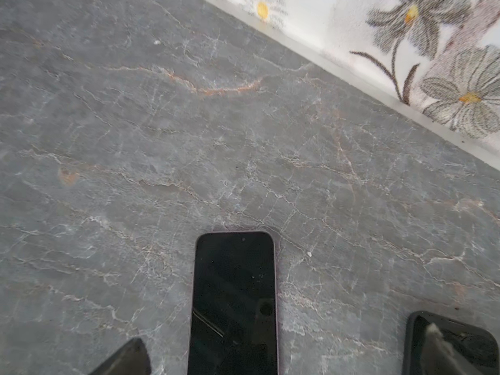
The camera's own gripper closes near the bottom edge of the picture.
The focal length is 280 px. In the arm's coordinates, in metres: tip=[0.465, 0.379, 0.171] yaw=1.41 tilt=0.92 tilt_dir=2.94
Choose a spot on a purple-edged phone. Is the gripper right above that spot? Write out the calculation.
Purple-edged phone: pixel (233, 334)
Going straight down, the gripper lands at: (271, 347)
Gap right in the picture ≈ -0.031 m
Gap up in the picture ≈ 0.008 m
Picture right, in the arm's axes = (cos(yaw), sin(yaw)) = (cos(1.41), sin(1.41)) = (0.160, 0.987)
Picture up, in the arm's axes = (-sin(yaw), cos(yaw)) = (-0.987, 0.160)
Move = gap right × picture right + gap up × picture up = -0.031 × (0.160, 0.987) + 0.008 × (-0.987, 0.160) = (-0.013, -0.029) m
Goal = tip + move = (0.465, 0.379) + (-0.013, -0.029) = (0.452, 0.350) m
Distance to move = √((-0.013)² + (-0.029)²) = 0.032 m
Lined up (within 0.02 m)? 0.032 ≥ 0.02, so no
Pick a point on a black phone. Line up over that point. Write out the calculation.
Black phone: pixel (473, 343)
Going straight down, the gripper lands at: (271, 347)
Gap right in the picture ≈ 0.166 m
Gap up in the picture ≈ 0.001 m
Picture right, in the arm's axes = (cos(yaw), sin(yaw)) = (cos(1.41), sin(1.41)) = (0.160, 0.987)
Picture up, in the arm's axes = (-sin(yaw), cos(yaw)) = (-0.987, 0.160)
Move = gap right × picture right + gap up × picture up = 0.166 × (0.160, 0.987) + 0.001 × (-0.987, 0.160) = (0.026, 0.164) m
Goal = tip + move = (0.465, 0.379) + (0.026, 0.164) = (0.491, 0.543) m
Distance to move = √(0.026² + 0.164²) = 0.166 m
Already lined up (within 0.02 m)? 0.166 ≥ 0.02, so no
